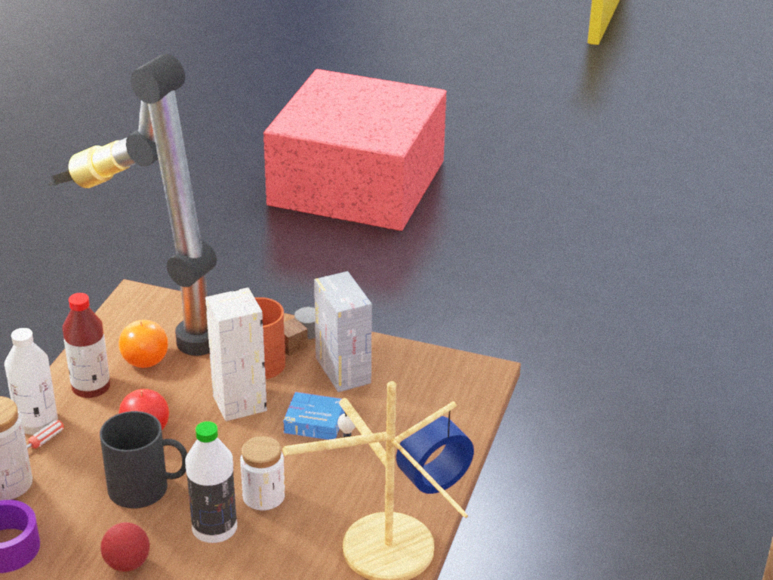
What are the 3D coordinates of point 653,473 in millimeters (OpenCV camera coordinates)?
(589, 406, 3081)

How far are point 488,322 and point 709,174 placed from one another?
102.2 cm

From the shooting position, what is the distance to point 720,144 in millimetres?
4286

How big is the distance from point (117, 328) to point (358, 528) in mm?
646

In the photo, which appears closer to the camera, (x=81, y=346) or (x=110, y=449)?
(x=110, y=449)

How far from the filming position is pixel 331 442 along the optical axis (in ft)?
5.93

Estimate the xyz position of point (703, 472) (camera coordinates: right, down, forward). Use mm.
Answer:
(701, 403, 3087)

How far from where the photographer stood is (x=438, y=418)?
196.7cm

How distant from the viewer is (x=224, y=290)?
3.63 m

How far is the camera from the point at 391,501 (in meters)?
1.93

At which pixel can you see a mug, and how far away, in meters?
[137,467], 2.009 meters

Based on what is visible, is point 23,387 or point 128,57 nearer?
point 23,387

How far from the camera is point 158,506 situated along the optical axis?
81.03 inches

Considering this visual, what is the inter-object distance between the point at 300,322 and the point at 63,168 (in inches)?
77.35

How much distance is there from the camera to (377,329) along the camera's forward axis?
349.7cm

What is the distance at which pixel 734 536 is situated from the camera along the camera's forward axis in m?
2.93

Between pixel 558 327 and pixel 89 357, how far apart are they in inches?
62.48

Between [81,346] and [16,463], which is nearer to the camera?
[16,463]

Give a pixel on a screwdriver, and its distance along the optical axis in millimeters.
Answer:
(45,434), 2158 millimeters
